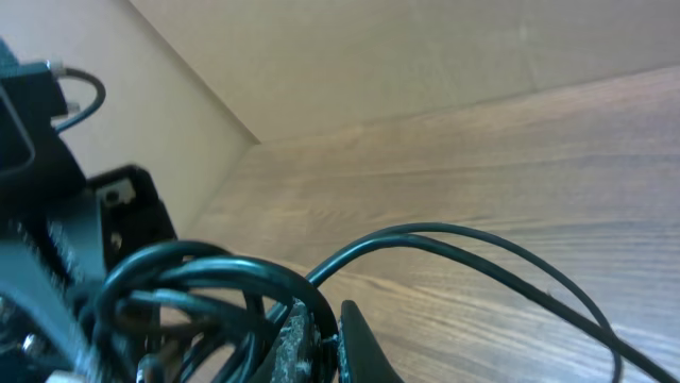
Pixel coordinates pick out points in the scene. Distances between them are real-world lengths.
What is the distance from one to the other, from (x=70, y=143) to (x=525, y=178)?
98.9 centimetres

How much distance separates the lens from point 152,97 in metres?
0.962

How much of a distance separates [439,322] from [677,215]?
0.887 feet

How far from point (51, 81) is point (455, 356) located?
1.383 feet

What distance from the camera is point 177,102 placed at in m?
1.008

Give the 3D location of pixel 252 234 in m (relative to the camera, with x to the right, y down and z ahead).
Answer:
(-0.198, 0.106, 0.807)

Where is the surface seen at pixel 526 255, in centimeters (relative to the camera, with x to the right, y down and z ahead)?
(22.7, 8.0, 41.1)

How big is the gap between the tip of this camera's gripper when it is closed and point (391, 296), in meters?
0.413

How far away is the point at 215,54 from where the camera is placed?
888 millimetres

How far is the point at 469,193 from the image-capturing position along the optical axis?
0.518 metres

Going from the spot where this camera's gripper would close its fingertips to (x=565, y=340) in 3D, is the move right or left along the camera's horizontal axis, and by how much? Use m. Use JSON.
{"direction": "right", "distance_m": 0.226}

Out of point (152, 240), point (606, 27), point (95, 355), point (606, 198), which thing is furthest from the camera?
point (606, 27)

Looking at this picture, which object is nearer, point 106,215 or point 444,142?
point 106,215

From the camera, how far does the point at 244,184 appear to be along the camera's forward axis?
3.294 feet

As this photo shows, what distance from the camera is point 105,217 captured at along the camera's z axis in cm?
14.9

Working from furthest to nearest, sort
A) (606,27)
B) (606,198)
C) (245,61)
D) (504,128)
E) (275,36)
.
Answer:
(245,61) → (275,36) → (504,128) → (606,27) → (606,198)

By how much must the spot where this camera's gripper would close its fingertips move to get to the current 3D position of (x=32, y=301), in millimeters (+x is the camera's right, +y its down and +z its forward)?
(-101, 2, 18)

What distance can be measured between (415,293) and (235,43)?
69.4 centimetres

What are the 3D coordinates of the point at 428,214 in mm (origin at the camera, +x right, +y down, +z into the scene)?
(143, 39, 538)

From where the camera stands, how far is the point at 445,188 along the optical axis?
55.1 centimetres

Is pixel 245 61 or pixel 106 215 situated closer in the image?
pixel 106 215

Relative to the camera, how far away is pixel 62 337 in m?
0.106

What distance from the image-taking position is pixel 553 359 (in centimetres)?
33.4

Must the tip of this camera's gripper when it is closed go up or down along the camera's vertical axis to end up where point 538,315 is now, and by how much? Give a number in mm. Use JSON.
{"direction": "down", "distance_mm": 100}

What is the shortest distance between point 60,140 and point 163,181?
92.1cm

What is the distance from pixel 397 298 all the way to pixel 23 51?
3.204 ft

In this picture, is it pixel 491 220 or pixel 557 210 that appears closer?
pixel 557 210
